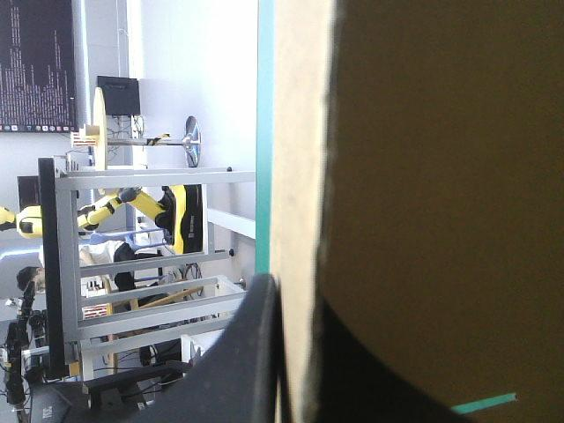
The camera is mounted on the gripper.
Q1. Tell me how far into the scene the spot at pixel (180, 298) sits, measured from the camera. No need to be exact.
A1. 257 cm.

Q2. The spot at pixel (166, 63) closer than 200 cm to the lens? (yes/no)
A2. No.

Q3. Can you tell how far the spot at pixel (23, 122) is from the camera? No need to be exact.
A3. 409 cm.

Q4. What's the distance to the spot at pixel (60, 22) from the camera position? No need to be exact.
A4. 408 cm.

Q5. What depth does the camera see the spot at pixel (33, 359) at? No need to be exact.
A5. 146 cm.

